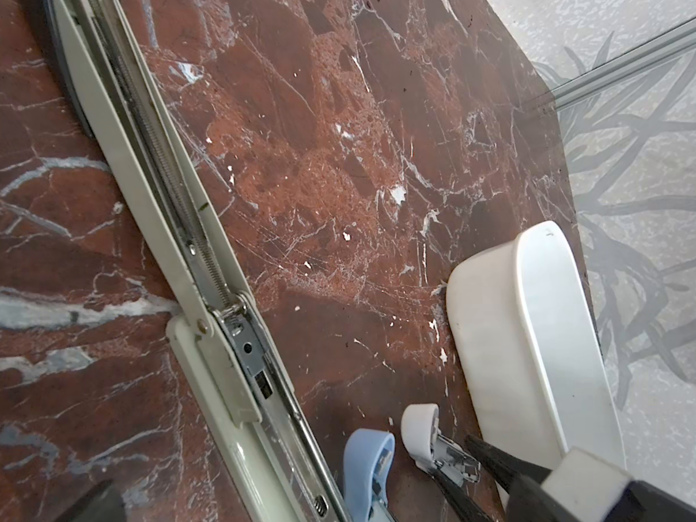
Input: In a swap of the long beige stapler seen at (x=170, y=222) and the small white stapler seen at (x=422, y=430), is the small white stapler seen at (x=422, y=430)'s trip across the image toward the right or left?
Output: Left.
Input: To help a person at the camera spot the small white stapler seen at (x=422, y=430), should I tell them it's right or left of the long beige stapler seen at (x=170, y=222)?
Output: Right.
